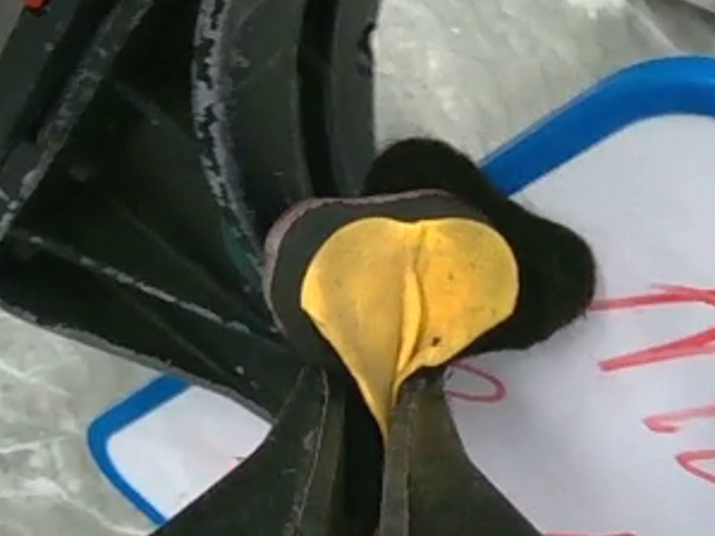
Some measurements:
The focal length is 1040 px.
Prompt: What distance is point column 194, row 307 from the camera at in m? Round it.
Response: 0.18

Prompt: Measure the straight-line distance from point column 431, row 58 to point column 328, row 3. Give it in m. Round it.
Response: 0.20

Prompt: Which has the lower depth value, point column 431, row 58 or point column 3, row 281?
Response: point column 3, row 281

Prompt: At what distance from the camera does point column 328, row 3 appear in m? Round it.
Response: 0.14

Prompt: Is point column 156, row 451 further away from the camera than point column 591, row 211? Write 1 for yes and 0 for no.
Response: 1

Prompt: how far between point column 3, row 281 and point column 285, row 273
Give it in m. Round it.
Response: 0.07

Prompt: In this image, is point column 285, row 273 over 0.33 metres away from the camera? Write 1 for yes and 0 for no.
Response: 0

